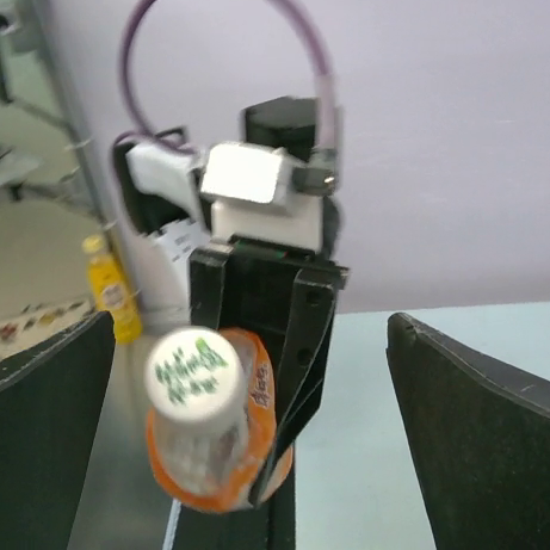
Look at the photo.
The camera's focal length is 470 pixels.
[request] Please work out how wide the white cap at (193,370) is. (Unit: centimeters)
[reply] The width across the white cap at (193,370) works out to 3.0 centimeters.
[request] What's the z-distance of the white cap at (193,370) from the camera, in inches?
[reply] Measured from the camera, the white cap at (193,370) is 5.6 inches away.
